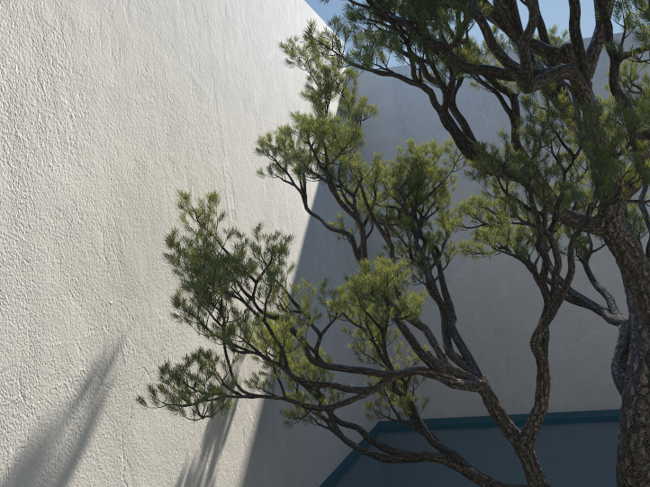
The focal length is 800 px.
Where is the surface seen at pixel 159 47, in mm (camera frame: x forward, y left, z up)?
(3134, 629, 747)

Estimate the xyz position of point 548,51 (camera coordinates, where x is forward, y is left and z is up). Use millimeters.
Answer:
(2783, -778, 665)

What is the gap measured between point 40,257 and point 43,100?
46 centimetres

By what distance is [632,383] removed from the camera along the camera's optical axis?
2.97m

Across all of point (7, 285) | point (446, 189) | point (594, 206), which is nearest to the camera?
point (7, 285)

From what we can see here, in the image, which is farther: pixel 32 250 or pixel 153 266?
pixel 153 266

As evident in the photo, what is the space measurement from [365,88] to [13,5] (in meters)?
4.23

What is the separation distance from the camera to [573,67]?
259 centimetres

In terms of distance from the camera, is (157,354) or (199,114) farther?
(199,114)

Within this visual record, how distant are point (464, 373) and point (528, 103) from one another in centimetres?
109

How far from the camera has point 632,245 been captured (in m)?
3.07

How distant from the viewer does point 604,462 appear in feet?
15.0

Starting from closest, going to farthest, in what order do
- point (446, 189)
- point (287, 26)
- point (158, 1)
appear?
point (158, 1), point (446, 189), point (287, 26)

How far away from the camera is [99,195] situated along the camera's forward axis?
2.58 m

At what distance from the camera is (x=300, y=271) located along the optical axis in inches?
181

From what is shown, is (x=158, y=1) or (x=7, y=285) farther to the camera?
(x=158, y=1)

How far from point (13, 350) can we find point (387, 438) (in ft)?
13.5

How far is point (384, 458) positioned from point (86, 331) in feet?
4.85

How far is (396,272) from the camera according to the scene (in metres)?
2.61

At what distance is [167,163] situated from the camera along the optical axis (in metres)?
3.09

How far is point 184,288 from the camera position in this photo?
2467 mm

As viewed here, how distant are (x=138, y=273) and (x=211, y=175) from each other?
83cm

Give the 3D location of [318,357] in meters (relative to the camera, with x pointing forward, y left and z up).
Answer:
(2.71, 0.02, -0.39)
